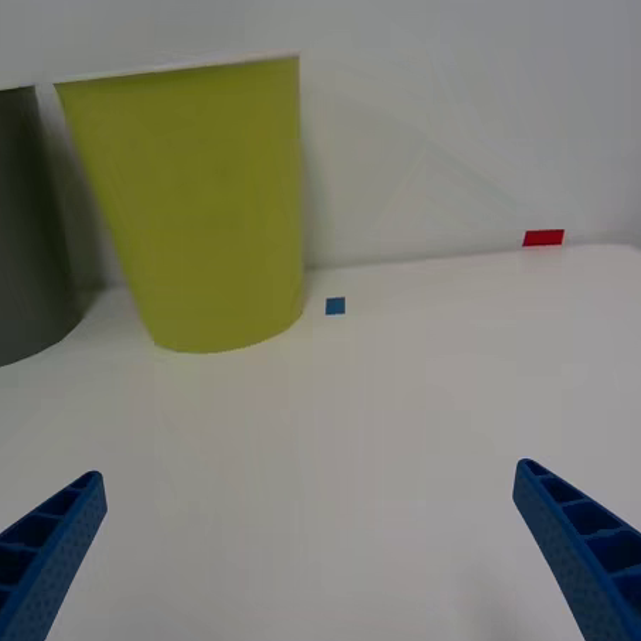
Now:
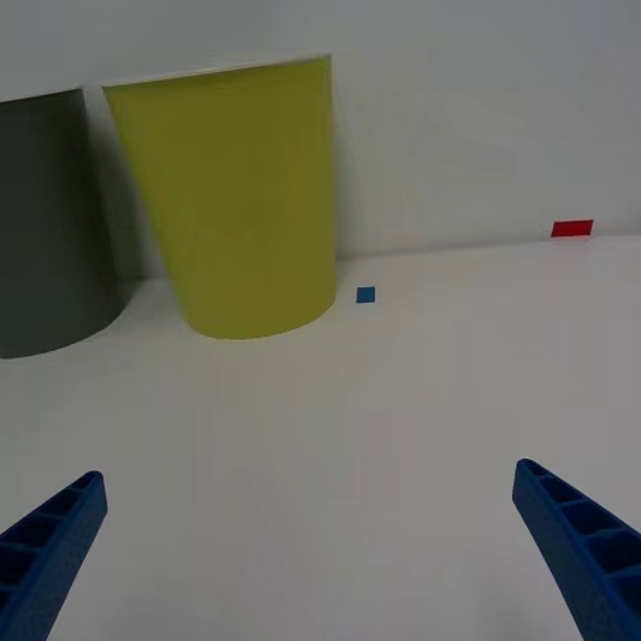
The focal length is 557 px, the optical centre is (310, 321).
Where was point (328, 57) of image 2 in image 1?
[297, 57]
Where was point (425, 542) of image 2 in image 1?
[403, 574]
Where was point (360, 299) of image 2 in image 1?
[329, 310]
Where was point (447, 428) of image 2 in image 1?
[424, 446]
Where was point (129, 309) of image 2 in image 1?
[86, 320]
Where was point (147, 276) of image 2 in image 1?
[105, 285]
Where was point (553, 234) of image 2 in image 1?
[525, 243]
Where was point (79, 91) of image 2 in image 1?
[32, 88]
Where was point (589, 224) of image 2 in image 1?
[560, 233]
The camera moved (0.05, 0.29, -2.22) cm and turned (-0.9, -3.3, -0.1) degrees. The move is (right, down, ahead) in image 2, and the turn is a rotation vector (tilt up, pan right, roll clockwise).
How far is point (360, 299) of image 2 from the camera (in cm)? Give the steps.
Same point in image 1: (329, 310)
Lens distortion: small
With the camera's turn undone = (329, 310) rotated by (0.9, 3.3, 0.1) degrees = (361, 301)
Shift in y = 301 - 299 = 2 px, too small to triangulate
Depth by eye: about 56.3 cm
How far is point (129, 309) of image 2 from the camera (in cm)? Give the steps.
Same point in image 1: (86, 320)
Lens distortion: small
With the camera's turn undone = (86, 320) rotated by (0.9, 3.3, 0.1) degrees = (122, 311)
Shift in x = 122 - 129 = -7 px, too small to triangulate
Depth by eye: about 61.4 cm
